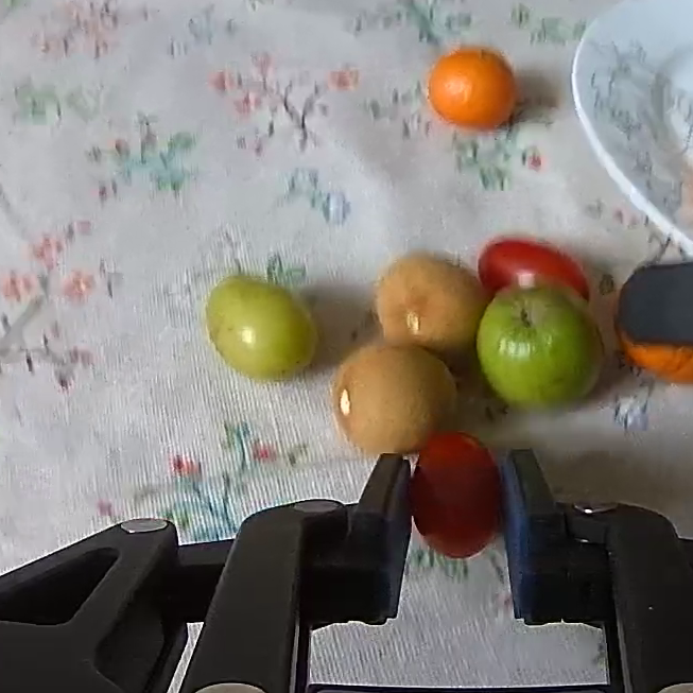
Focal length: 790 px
1. Find a small red tomato and give the pixel. Answer missing if you can't see it.
column 455, row 495
2. Is a small orange visible? Answer yes or no.
yes
3. Locate a green fruit and estimate the distance from the camera (inches). Answer missing if you can't see it.
column 260, row 325, 7.2 in
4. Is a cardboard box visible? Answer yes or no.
no
5. Where in the image do you see a green apple, and how far from the camera (in inches)? Answer missing if you can't see it.
column 536, row 345, 7.0 in
